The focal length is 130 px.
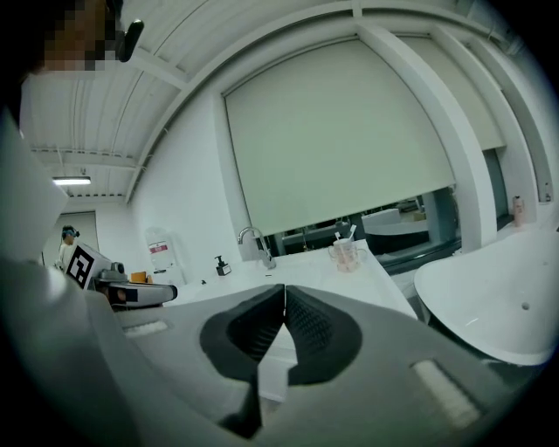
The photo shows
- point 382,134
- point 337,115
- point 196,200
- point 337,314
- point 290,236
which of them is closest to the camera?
point 337,314

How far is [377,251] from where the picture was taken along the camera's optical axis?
3.900ft

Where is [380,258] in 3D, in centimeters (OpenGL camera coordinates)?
(91.4, -35.6, -103.9)

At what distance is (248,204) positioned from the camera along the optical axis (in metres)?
1.07

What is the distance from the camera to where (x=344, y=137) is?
0.75 m

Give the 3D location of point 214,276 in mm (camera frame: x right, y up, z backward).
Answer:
(-496, -411, -872)

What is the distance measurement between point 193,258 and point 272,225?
0.92 m

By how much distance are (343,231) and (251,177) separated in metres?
1.05

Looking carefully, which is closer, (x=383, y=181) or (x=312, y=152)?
(x=383, y=181)

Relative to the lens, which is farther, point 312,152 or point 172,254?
point 172,254

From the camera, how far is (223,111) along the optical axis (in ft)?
3.52

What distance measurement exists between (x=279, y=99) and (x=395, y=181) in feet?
3.61

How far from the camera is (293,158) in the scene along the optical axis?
0.89 m

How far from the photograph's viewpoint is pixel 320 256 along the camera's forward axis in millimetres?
662

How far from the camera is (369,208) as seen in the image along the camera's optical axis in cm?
73.3

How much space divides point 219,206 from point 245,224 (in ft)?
0.82

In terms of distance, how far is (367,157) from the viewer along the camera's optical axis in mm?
710
